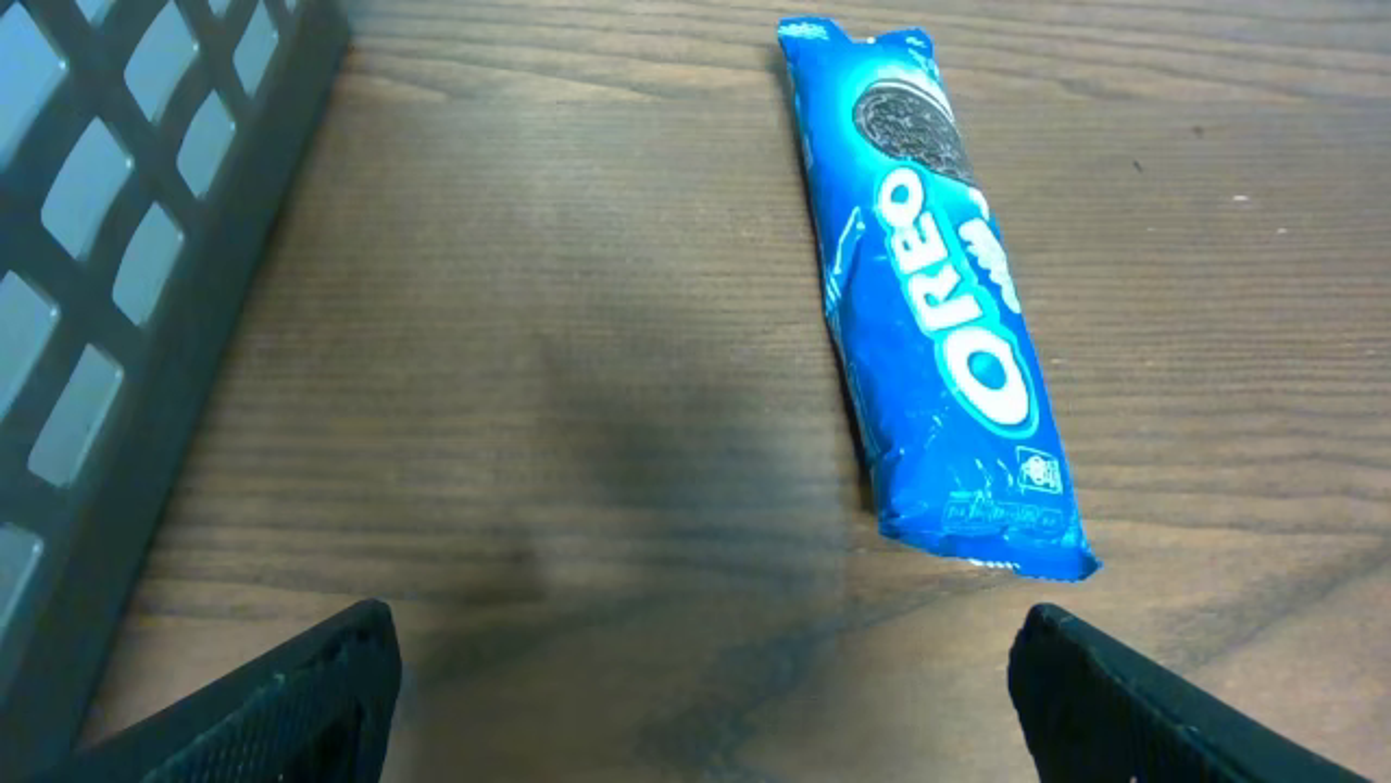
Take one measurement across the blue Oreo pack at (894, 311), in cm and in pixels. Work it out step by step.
Actual span ≈ 5.2 cm
Endpoints: (830, 331), (1009, 276)
Span in the image = √((1009 - 830)² + (331 - 276)²) = 187 px
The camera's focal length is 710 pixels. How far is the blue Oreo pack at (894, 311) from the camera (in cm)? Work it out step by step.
Distance = focal length × actual span / span in the image = 710 × 5.2 / 187 = 19.7 cm
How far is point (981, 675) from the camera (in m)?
0.17
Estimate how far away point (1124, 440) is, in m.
0.21
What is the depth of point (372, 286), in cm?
21.4
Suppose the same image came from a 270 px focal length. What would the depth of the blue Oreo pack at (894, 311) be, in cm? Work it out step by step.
Distance = focal length × actual span / span in the image = 270 × 5.2 / 187 = 7.5 cm
